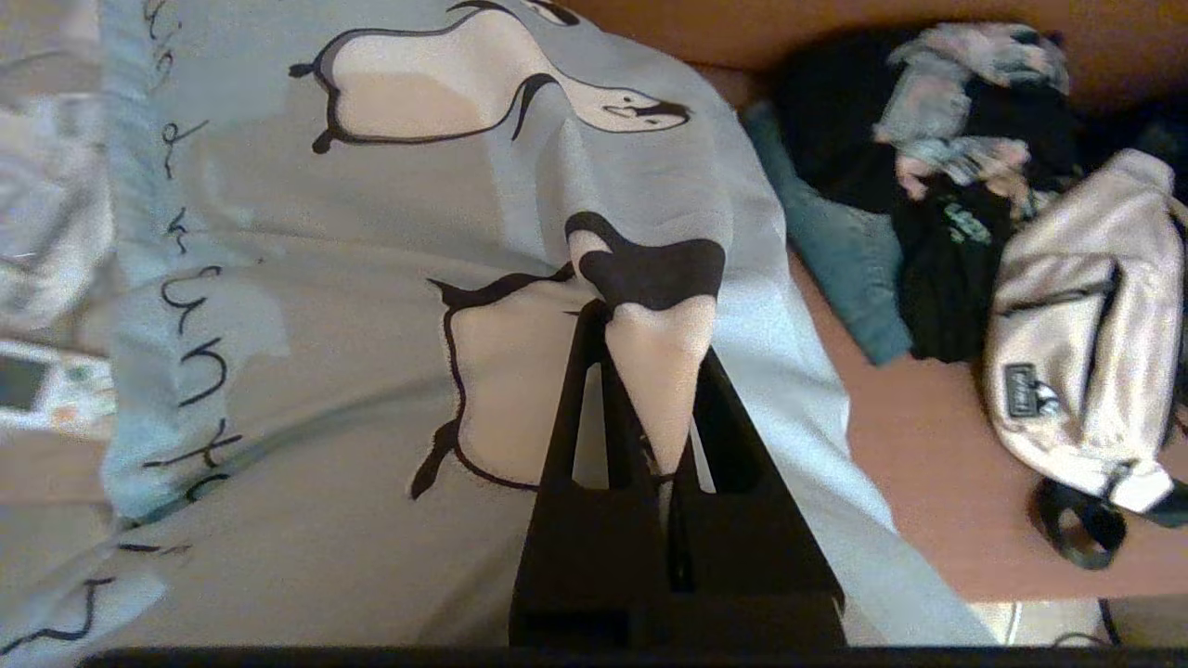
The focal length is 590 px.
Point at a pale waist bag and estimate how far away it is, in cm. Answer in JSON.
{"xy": [1082, 341], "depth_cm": 48.7}
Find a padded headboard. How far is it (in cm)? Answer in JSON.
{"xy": [728, 33], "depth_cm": 50.0}
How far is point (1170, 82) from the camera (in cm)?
52.7
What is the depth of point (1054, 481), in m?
0.560
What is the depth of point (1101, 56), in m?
0.502
